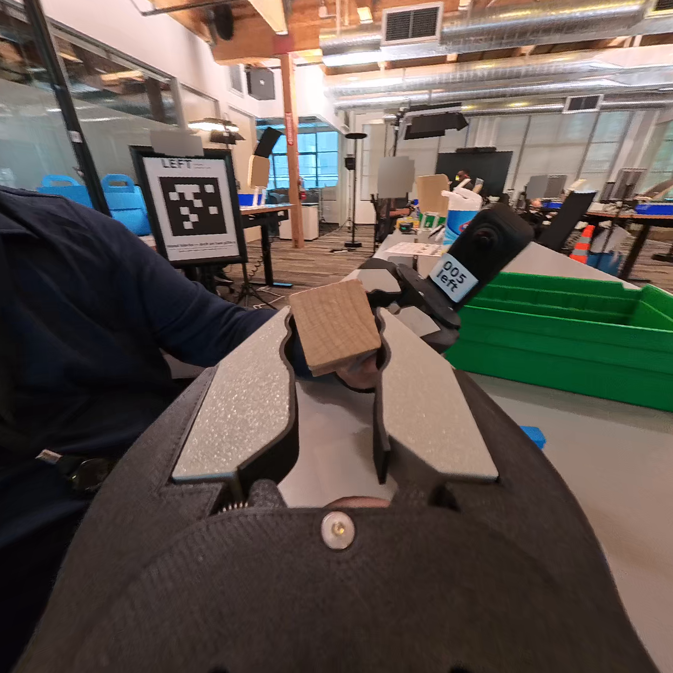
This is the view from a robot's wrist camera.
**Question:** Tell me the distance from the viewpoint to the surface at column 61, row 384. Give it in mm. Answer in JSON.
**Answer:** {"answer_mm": 290}

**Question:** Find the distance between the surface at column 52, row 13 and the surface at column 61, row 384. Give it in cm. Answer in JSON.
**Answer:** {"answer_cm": 440.4}

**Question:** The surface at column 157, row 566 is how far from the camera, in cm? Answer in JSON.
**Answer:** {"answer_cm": 4.5}

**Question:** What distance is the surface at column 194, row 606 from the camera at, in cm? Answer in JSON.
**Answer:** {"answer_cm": 4.1}

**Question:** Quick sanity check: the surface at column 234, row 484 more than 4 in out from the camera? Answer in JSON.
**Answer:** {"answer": false}

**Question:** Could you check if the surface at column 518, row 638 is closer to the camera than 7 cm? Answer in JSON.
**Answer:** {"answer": true}

